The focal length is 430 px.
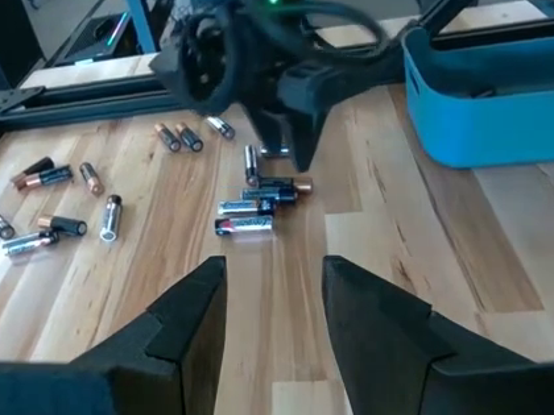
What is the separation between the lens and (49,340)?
307 millimetres

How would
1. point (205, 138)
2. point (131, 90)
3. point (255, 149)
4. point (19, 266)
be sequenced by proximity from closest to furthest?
point (19, 266), point (255, 149), point (205, 138), point (131, 90)

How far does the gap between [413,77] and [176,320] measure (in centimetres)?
35.9

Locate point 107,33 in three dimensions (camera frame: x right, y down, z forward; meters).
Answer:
(-0.688, -0.706, 1.666)

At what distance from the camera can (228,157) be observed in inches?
17.48

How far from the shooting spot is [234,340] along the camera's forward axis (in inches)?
11.57

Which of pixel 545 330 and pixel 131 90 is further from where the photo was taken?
pixel 131 90

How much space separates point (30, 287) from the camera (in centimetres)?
34.6

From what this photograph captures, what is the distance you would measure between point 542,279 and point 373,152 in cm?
17.9

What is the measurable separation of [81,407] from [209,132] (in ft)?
1.517

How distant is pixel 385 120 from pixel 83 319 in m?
0.344

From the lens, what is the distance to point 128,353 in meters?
0.059

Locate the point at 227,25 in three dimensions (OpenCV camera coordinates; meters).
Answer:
(-0.031, -0.113, 0.262)

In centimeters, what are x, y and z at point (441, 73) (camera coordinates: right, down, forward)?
(16.5, -13.6, 44.3)

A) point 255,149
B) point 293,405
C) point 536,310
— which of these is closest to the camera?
point 293,405

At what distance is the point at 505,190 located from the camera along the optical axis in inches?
14.38

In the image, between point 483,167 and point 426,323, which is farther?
point 483,167

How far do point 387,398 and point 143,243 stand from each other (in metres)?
0.326

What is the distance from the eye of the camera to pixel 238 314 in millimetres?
308

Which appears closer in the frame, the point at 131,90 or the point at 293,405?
the point at 293,405

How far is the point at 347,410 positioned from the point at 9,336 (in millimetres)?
254

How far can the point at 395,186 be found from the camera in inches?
15.11

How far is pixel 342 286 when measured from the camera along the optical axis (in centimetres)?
9.1
